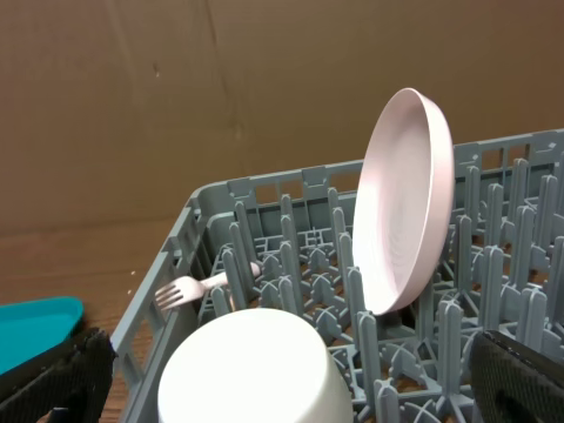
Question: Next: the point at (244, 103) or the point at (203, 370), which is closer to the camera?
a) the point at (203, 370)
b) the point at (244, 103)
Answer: a)

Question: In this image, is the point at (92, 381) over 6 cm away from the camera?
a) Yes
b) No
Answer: a)

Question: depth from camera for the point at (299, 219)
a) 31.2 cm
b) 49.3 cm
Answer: b)

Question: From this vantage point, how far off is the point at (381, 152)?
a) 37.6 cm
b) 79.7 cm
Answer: a)

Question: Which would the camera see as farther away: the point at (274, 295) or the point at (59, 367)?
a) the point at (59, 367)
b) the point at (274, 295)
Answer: b)

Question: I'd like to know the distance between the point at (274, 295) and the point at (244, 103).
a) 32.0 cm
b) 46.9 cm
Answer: a)

